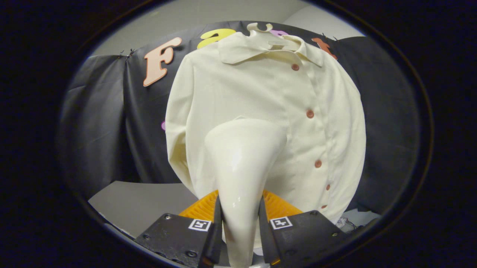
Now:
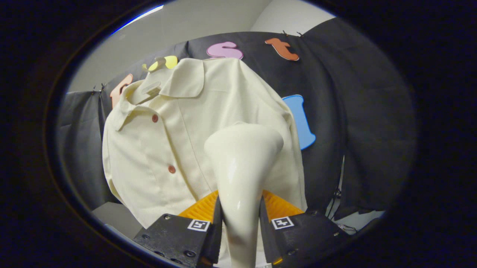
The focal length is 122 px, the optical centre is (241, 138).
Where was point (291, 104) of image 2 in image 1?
hidden
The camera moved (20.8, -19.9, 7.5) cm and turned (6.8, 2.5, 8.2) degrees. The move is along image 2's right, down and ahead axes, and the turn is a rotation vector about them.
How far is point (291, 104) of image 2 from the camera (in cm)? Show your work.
Same point in image 1: hidden, so can't triangulate
Estimated depth: about 52.7 cm
